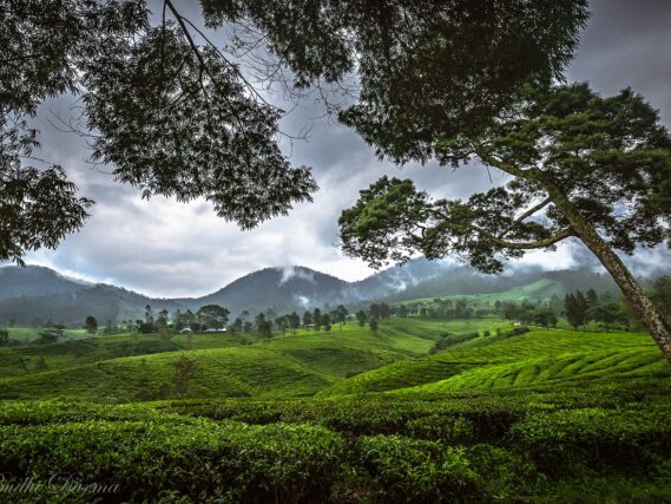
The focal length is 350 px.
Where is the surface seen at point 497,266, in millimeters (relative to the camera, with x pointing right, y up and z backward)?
(9076, -795, -19952)

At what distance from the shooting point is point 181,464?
493 cm

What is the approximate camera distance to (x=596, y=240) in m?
14.9

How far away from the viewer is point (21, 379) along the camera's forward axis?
71554mm

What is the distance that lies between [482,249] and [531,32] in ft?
49.0

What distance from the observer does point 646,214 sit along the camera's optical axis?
16.4 meters

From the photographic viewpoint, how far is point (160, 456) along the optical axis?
199 inches

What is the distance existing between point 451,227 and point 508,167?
376 centimetres

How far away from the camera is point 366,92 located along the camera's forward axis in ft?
24.8

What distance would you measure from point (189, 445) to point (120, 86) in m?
6.92

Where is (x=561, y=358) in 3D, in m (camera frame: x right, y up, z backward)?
(18.39, -8.65, -29.03)

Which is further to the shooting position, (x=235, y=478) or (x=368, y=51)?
(x=368, y=51)

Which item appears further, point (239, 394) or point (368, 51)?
point (239, 394)

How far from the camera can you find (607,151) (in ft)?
43.6

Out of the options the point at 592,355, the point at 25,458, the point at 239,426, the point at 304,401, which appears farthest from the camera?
the point at 592,355

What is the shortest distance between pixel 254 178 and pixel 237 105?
169cm

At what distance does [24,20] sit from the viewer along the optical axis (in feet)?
21.9

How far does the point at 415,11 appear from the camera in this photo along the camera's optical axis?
613 centimetres

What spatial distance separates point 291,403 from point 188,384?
67.9 m

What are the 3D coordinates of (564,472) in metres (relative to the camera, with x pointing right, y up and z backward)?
(4.75, -4.60, -7.42)

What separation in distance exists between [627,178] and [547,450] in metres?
12.5

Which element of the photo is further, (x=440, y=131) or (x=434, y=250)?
(x=434, y=250)

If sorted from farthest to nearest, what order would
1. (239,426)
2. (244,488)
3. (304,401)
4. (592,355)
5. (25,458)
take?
(592,355)
(304,401)
(239,426)
(25,458)
(244,488)
